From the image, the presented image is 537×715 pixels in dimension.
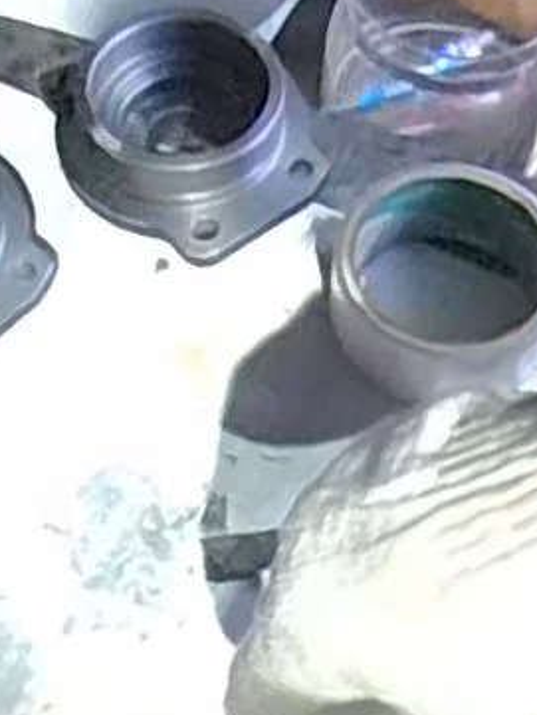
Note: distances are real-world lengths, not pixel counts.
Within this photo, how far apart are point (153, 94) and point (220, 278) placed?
84 millimetres

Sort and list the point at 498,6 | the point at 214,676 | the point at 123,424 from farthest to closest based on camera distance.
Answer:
the point at 498,6, the point at 123,424, the point at 214,676

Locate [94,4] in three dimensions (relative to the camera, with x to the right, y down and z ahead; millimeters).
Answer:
(-131, -266, 963)

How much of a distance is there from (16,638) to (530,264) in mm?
251

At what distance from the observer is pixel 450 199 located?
51.3 centimetres

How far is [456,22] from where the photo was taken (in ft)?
2.948

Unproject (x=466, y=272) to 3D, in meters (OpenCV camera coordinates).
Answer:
(0.084, -0.036, 0.536)

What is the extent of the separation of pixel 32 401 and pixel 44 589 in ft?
0.274

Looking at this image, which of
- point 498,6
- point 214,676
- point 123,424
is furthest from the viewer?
point 498,6

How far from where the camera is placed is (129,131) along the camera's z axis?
0.546 metres

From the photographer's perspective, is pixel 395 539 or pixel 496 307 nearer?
pixel 395 539

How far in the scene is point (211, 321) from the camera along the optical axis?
0.524 metres

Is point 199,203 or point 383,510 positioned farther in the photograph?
point 199,203

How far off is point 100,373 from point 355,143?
158mm

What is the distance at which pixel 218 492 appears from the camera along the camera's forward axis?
491 millimetres

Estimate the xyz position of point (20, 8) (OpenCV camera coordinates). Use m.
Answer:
(-0.186, -0.262, 0.958)

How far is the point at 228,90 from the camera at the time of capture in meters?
0.543

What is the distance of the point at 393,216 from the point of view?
0.511 metres

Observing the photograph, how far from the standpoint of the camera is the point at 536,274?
1.710 ft

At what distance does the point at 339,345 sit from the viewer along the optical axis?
1.722 feet

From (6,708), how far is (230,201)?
21.1 cm

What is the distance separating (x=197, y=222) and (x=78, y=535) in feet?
0.434

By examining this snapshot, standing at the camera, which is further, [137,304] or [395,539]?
[137,304]
